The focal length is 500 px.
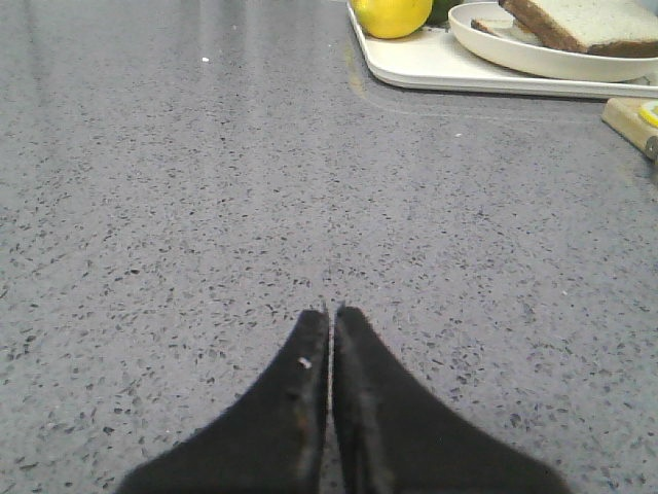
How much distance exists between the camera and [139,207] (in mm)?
231

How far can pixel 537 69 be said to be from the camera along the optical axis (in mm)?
407

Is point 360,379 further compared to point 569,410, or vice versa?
point 569,410

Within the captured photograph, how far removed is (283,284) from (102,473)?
0.283 ft

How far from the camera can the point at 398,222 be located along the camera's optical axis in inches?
9.32

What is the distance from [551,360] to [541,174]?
14.4 centimetres

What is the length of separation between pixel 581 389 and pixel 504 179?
0.458ft

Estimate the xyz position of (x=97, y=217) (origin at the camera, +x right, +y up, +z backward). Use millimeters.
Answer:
(-102, 3, -222)

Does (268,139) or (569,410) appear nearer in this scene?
(569,410)

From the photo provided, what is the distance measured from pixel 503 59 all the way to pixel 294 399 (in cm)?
40.5

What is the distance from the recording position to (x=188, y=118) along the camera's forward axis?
0.31 m

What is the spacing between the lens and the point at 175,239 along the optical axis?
0.21m

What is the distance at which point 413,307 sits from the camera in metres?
0.19

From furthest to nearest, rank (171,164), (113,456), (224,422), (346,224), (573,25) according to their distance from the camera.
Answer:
1. (573,25)
2. (171,164)
3. (346,224)
4. (113,456)
5. (224,422)

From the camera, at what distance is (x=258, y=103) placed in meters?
0.34

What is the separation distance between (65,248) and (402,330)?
13.7 cm

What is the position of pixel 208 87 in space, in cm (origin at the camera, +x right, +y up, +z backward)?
(-8.6, 9.7, -35.9)

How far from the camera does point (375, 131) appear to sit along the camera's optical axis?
321mm

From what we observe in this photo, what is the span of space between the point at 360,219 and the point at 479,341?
0.08 m

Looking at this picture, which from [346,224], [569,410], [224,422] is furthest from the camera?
[346,224]

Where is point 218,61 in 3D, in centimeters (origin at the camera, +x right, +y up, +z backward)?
(-9.0, 13.1, -40.7)

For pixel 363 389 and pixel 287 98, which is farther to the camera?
pixel 287 98

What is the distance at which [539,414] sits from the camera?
15.6 cm
